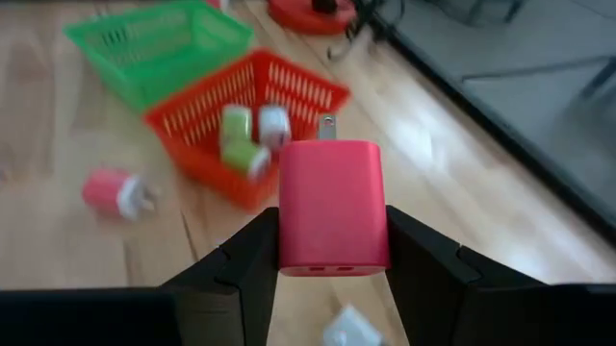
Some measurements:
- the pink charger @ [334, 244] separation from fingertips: 2 cm
